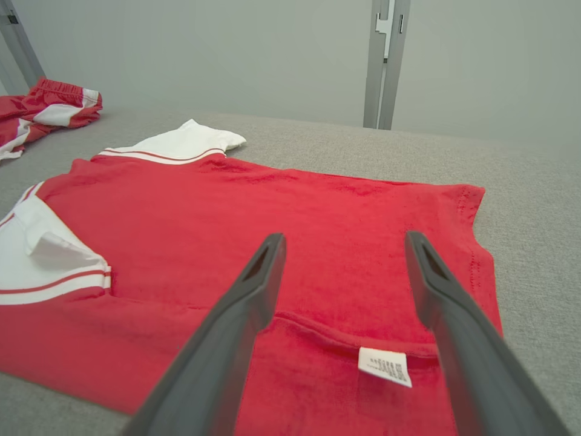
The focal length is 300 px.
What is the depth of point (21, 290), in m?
0.209
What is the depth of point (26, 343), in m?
0.191
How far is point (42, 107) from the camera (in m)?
0.413
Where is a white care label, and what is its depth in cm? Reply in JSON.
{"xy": [384, 366], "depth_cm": 15.9}
